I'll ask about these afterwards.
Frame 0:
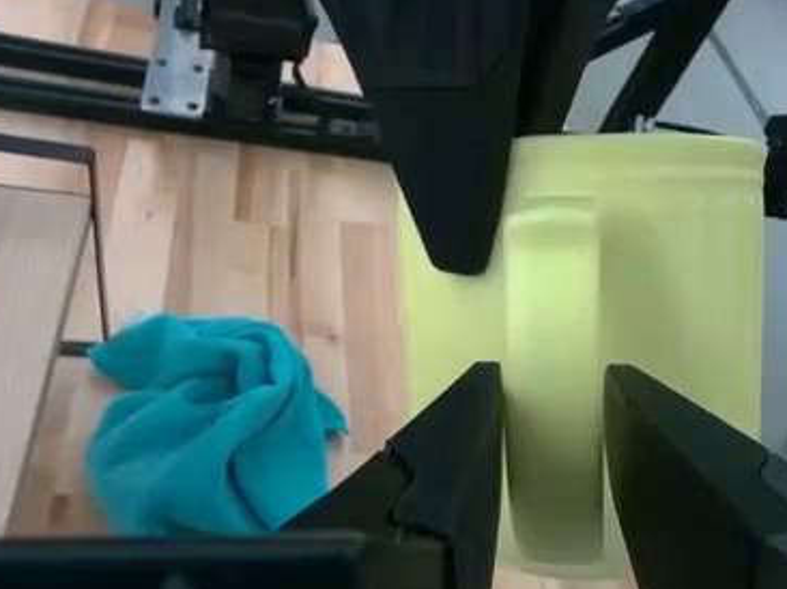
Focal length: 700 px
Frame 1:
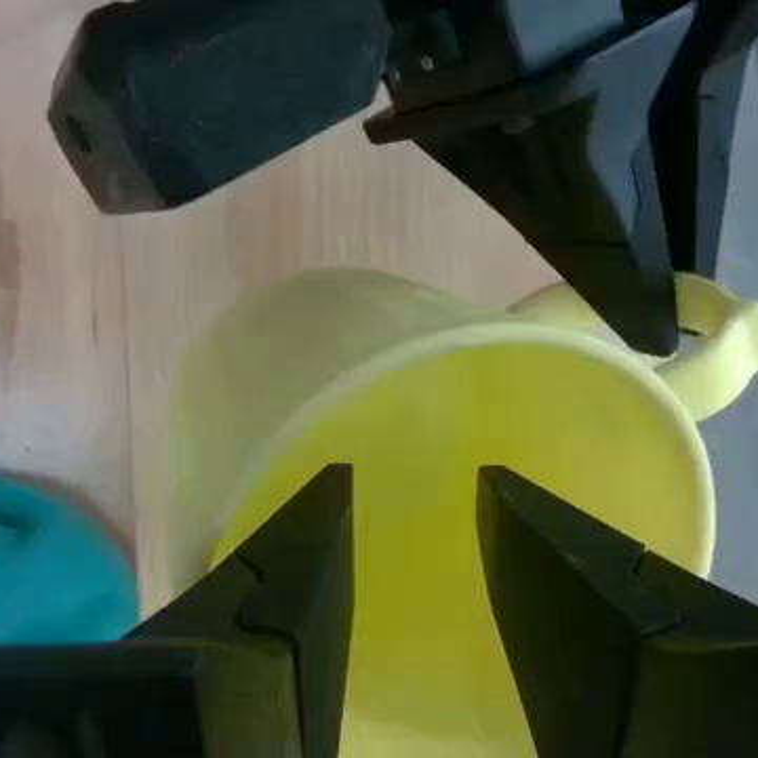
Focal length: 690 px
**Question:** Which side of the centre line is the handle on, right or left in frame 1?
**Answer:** right

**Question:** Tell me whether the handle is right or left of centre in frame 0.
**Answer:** right

